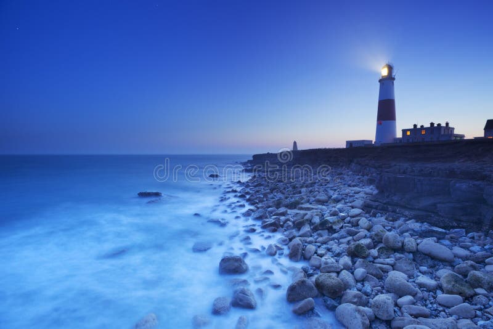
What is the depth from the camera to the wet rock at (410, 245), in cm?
349.6
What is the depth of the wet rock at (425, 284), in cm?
279.1
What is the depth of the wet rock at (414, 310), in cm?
243.0
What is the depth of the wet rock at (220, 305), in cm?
326.8
